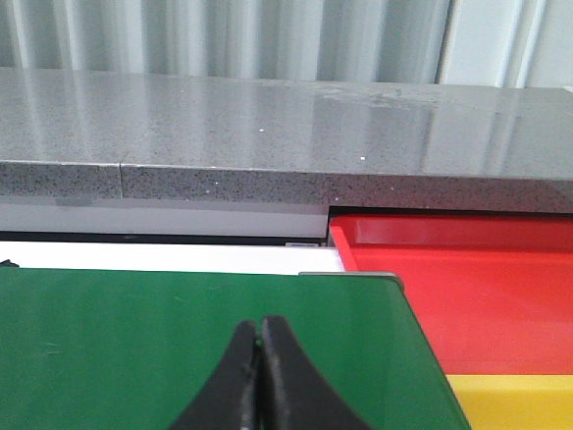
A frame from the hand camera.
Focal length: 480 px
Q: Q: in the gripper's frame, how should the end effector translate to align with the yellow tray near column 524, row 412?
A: right by 0.170 m, down by 0.154 m
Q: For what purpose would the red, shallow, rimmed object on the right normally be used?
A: It would normally be used to hold or sort small items.
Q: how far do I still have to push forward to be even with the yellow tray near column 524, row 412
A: around 0.156 m
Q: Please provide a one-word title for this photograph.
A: Trays
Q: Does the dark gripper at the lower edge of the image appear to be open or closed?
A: Closed, or nearly so
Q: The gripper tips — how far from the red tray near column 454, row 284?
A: around 0.413 m
